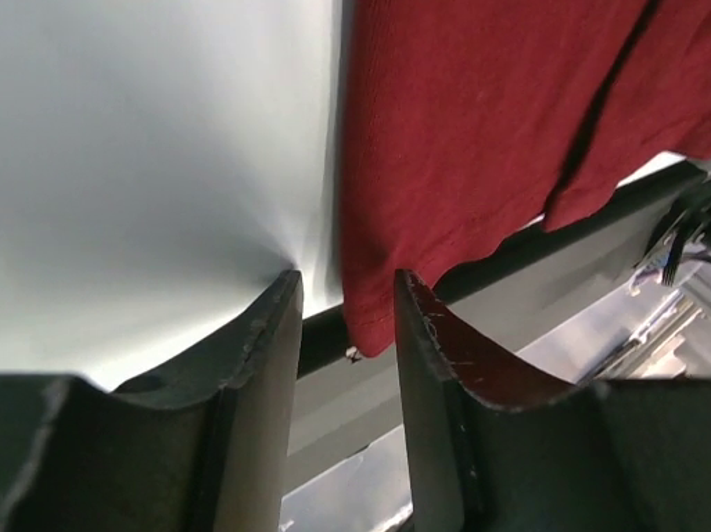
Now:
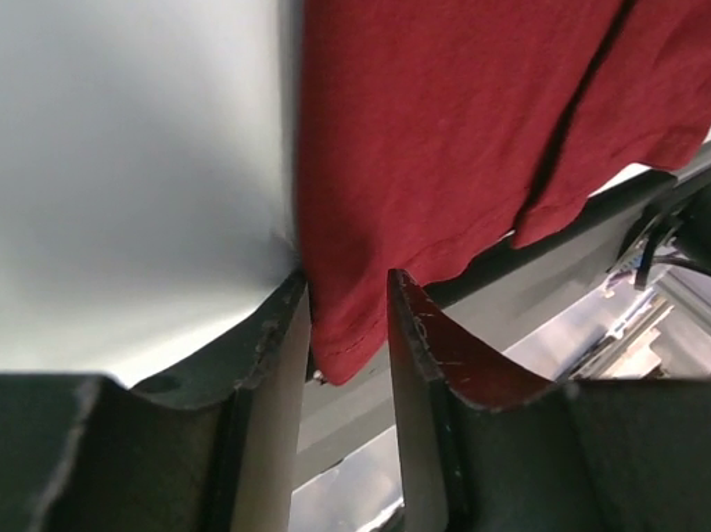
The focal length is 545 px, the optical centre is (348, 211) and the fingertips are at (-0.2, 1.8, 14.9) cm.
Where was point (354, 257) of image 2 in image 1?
[391, 228]
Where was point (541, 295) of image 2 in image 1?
[566, 288]
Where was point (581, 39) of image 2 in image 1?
[618, 16]
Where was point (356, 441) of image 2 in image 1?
[383, 426]
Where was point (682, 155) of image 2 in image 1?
out of view
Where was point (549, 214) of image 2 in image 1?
[580, 196]
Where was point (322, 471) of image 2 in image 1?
[346, 457]
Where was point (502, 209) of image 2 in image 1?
[534, 190]
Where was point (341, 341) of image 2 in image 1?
[374, 310]
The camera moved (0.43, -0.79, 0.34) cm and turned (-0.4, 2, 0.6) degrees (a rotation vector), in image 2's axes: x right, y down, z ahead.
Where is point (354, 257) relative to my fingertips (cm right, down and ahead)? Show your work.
Match in image 1: (391, 228)
Lens distortion: small
Without the rotation = (391, 228) rotated by (0.4, -2, -0.6) degrees = (372, 224)
Shift in y = 224 - 257 = -33 px
Pixels from centre = 224 - 211 = 13 px
Depth = (focal length * move down - pixels from centre * move ahead) / shift = (545 * (-0.79) - 13 * 0.34) / (-33) = (-430.55 - 4.42) / (-33) = -434.97 / (-33) = 13.2 cm
Right of the camera = (x - centre x) * depth / focal length = (354 - 348) * 13.2 / 545 = 0.1 cm
Down from the camera = (y - centre y) * depth / focal length = (257 - 211) * 13.2 / 545 = 1.1 cm
Offset = (right, down, depth) - fingertips = (0.1, 1.1, 13.2) - (-0.2, 1.8, 14.9) = (0.3, -0.7, -1.7) cm
Between the fingers? maybe
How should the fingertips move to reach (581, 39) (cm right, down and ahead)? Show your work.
Match in image 1: (618, 16)
Lens distortion: small
Without the rotation = (618, 16) rotated by (0.4, -2, -0.6) degrees = (593, 12)
Shift in y = 12 - 39 = -27 px
Pixels from centre = 12 - 211 = -199 px
Depth = (focal length * move down - pixels from centre * move ahead) / shift = (545 * (-0.79) - (-199) * 0.34) / (-27) = (-430.55 - (-67.66)) / (-27) = -362.89 / (-27) = 13.4 cm
Right of the camera = (x - centre x) * depth / focal length = (581 - 348) * 13.4 / 545 = 5.7 cm
Down from the camera = (y - centre y) * depth / focal length = (39 - 211) * 13.4 / 545 = -4.2 cm
Offset = (right, down, depth) - fingertips = (5.7, -4.2, 13.4) - (-0.2, 1.8, 14.9) = (5.9, -6.0, -1.5) cm
Between the fingers? no
